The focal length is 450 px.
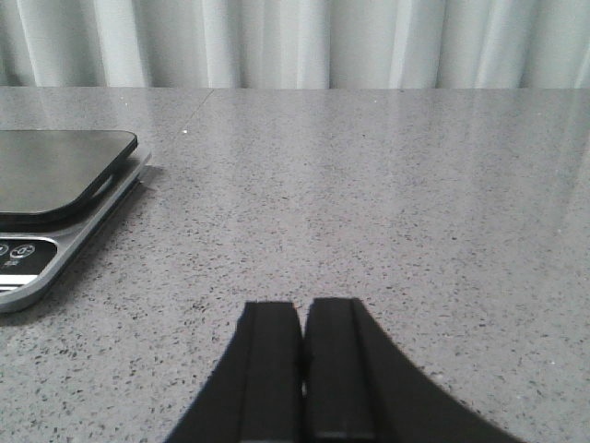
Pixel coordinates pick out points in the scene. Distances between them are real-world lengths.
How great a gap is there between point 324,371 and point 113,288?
202 millimetres

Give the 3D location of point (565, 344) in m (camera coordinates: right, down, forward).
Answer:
(0.130, 0.063, 0.217)

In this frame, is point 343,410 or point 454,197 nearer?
point 343,410

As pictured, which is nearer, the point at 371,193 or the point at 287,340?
the point at 287,340

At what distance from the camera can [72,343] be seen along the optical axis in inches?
8.62

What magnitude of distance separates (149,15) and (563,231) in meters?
0.595

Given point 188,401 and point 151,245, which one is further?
point 151,245

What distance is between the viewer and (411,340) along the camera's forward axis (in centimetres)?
22.0

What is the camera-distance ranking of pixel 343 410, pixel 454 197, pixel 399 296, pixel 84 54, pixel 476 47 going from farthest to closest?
pixel 84 54, pixel 476 47, pixel 454 197, pixel 399 296, pixel 343 410

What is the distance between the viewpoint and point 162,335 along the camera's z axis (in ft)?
0.732

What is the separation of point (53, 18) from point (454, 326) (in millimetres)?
684

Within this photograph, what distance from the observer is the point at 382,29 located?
2.178 ft

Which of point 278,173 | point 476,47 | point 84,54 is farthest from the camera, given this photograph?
point 84,54

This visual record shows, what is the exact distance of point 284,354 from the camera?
8.7cm

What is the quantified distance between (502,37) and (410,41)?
0.124m

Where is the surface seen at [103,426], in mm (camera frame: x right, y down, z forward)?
(-74, 85, 180)

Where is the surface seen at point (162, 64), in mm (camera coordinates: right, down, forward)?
(-195, -221, 689)

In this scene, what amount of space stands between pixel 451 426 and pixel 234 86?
0.669 metres

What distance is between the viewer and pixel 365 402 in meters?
0.077

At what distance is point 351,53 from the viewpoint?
0.684m

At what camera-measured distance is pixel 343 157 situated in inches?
16.91

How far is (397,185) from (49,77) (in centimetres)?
57.4

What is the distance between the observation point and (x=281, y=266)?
0.898ft
